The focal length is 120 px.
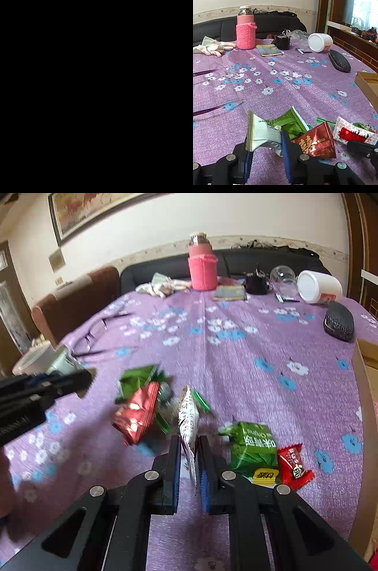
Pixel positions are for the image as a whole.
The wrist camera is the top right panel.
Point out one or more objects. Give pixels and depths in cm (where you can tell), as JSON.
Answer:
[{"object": "pink flask", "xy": [245, 32], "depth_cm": 42.7}, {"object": "silver-white snack packet", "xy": [262, 137], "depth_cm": 9.2}, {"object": "green packet", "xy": [291, 123], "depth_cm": 17.5}, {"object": "dark glasses case", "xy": [339, 61]}, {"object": "dark red packet", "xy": [317, 144], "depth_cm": 14.5}, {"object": "purple flowered tablecloth", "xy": [268, 90], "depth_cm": 26.7}]

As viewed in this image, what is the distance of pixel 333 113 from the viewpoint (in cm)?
23.7

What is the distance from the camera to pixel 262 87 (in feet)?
0.897

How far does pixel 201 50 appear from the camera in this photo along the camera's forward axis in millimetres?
403

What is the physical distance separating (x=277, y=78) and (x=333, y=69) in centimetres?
21.8

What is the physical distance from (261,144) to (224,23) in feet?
4.696

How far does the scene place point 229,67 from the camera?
0.340 m

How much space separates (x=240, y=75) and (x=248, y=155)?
26.1 centimetres

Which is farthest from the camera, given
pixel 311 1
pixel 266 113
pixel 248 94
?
pixel 311 1

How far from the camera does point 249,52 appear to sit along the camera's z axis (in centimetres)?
44.2

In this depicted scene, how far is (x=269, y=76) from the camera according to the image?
1.016 ft

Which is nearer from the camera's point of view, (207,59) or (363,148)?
(363,148)

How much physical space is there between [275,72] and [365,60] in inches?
40.55

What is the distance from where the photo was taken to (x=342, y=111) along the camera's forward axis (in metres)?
0.244

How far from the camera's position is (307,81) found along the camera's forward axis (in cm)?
31.1

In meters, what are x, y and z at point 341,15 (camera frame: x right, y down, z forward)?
(0.747, -0.978, 1.246)

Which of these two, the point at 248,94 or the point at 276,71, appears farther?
the point at 276,71

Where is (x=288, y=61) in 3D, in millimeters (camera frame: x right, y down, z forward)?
(12, -101, 404)
